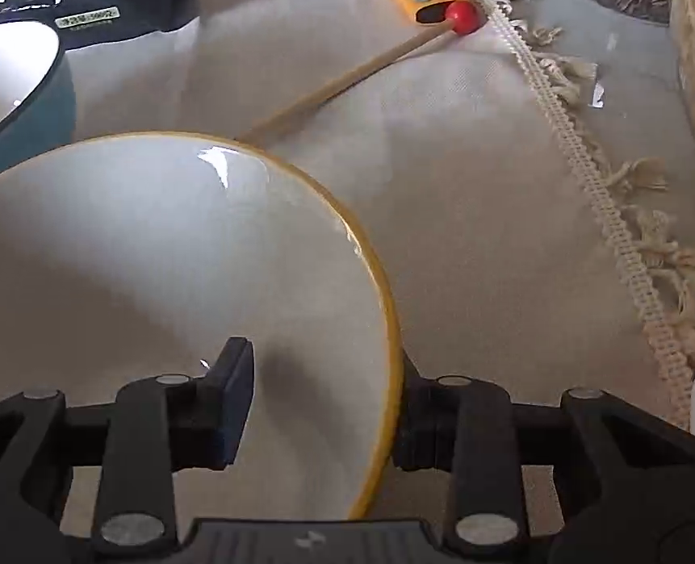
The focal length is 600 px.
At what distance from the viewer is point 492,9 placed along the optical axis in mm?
324

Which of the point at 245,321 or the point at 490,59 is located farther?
the point at 490,59

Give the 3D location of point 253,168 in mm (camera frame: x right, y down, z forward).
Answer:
(-23, -27, 141)

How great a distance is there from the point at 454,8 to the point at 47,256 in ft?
0.869

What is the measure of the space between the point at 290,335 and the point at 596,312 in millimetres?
114

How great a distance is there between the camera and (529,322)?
198mm

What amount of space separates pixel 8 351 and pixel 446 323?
13.9 cm

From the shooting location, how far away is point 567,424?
0.282 ft

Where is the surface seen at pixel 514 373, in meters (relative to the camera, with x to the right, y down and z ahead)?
(0.054, 0.030, 0.187)

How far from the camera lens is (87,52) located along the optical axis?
0.358 meters

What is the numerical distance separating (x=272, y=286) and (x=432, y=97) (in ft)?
0.562

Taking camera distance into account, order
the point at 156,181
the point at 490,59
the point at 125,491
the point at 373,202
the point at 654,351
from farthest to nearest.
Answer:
the point at 490,59, the point at 373,202, the point at 654,351, the point at 156,181, the point at 125,491

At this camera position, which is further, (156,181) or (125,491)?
(156,181)

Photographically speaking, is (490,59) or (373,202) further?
(490,59)

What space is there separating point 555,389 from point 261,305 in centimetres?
9.8

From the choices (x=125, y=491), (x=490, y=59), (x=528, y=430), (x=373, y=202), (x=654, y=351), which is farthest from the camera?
(x=490, y=59)

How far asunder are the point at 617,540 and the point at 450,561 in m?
0.018

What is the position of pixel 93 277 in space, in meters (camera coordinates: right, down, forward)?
(-0.071, 0.000, 0.158)

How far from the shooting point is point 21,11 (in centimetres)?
33.4

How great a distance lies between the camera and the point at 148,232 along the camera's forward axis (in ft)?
0.506

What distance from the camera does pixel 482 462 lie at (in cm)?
7.5

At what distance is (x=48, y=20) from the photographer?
33.8cm

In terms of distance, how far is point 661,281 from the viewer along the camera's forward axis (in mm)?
202
